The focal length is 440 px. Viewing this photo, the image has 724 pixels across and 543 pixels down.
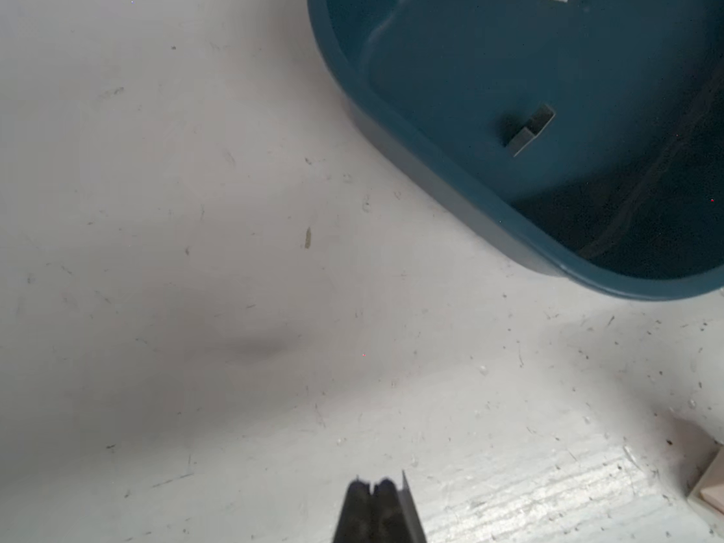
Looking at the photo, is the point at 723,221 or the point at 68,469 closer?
the point at 723,221

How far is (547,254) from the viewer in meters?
0.12

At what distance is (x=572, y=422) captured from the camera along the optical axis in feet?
0.60

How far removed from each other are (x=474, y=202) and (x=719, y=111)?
0.462ft

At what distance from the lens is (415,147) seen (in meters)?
0.12

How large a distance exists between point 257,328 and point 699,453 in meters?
0.19

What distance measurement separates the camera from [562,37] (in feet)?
0.63

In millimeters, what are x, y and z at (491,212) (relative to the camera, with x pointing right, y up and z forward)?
(37, 16, 124)

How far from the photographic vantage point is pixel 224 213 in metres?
0.19

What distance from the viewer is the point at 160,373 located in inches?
7.25

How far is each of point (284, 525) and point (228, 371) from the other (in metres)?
0.06

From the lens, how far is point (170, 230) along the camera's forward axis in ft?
0.62

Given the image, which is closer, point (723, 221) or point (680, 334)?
point (723, 221)

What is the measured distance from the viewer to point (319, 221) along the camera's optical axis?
0.19 meters

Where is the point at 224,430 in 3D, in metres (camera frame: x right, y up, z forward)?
(-0.056, -0.060, 0.183)

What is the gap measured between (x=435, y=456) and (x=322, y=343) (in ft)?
0.21

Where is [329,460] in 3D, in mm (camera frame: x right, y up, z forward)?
(-13, -71, 182)

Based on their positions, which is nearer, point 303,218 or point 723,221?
point 723,221

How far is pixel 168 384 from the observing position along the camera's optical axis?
0.603 feet

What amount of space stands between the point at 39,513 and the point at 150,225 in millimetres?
115

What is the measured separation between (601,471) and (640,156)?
0.414ft
